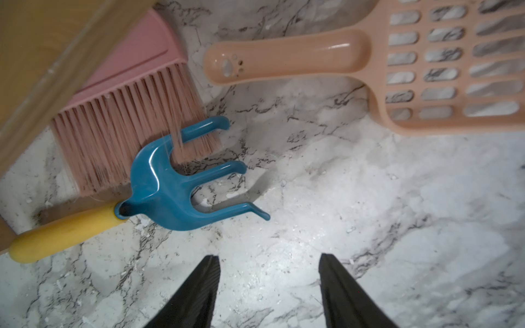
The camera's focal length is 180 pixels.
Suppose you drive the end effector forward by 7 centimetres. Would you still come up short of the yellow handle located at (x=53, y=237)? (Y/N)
N
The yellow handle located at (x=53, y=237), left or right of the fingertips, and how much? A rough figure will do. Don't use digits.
sixteen centimetres to the left
